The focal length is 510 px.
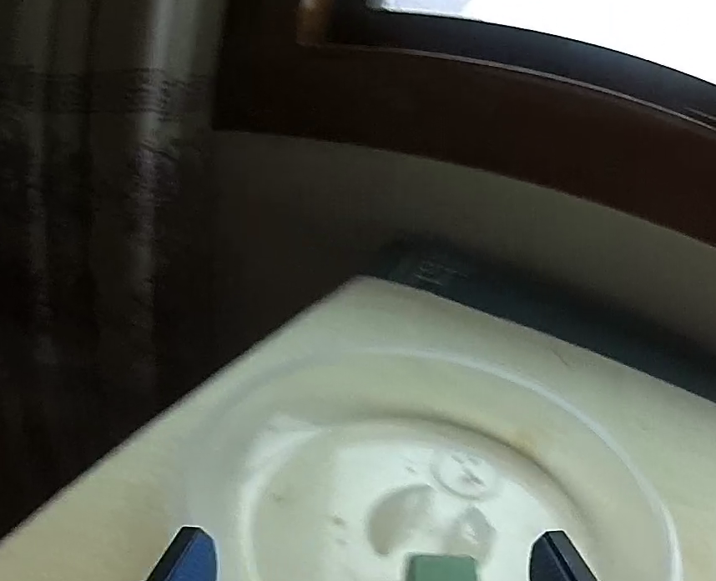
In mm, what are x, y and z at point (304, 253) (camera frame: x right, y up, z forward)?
(-65, 46, 623)

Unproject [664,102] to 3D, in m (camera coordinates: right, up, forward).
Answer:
(0.329, 0.226, 0.469)

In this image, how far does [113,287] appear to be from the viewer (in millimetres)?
572

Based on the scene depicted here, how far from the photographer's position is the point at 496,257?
0.524 m

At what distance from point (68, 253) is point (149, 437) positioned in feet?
1.461

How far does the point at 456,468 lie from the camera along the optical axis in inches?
10.14

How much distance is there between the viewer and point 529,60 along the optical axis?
527 millimetres

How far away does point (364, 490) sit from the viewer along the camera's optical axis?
23.5 cm

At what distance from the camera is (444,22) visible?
55.5 cm

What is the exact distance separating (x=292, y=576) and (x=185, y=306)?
1.706 ft

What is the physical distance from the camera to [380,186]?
55.8 centimetres

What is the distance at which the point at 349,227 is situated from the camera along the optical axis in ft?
1.931

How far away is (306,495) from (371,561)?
0.156 ft

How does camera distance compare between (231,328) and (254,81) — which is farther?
(231,328)

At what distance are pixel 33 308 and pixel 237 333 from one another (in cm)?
29.1

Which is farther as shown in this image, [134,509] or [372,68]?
[372,68]

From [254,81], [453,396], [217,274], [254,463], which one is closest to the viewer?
[254,463]

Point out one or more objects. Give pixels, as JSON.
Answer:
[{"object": "clear plastic bowl", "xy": [635, 491]}]
